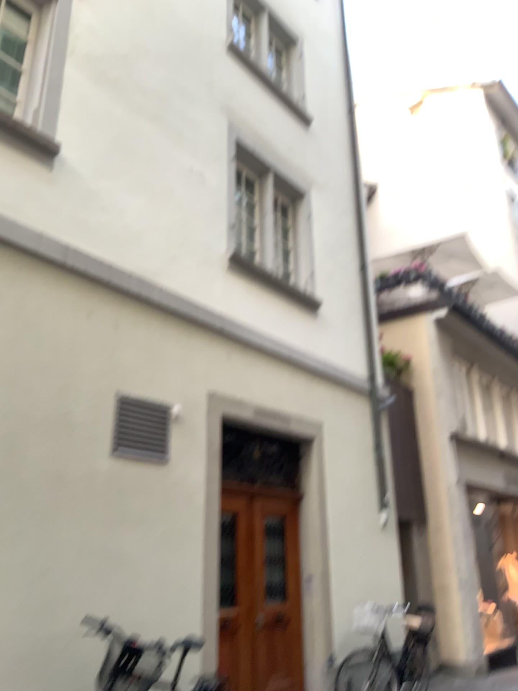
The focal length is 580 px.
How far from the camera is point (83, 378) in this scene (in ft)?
14.5

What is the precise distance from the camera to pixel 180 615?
4656 mm

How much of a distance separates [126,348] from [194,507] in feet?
4.84

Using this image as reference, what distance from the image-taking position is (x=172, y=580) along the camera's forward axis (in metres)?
4.66

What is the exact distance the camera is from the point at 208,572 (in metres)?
4.97

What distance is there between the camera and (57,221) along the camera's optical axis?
179 inches

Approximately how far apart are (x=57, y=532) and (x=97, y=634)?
0.75 meters

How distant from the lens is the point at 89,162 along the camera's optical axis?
16.3ft

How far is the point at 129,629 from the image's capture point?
4.21 meters

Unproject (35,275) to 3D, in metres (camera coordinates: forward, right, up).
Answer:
(4.27, -1.65, 0.50)

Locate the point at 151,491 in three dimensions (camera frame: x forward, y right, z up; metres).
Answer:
(4.66, -0.87, -1.18)

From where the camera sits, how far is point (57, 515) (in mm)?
3967

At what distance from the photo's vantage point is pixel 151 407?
4891mm

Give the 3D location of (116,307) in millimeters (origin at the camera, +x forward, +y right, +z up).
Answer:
(4832, -1194, 297)
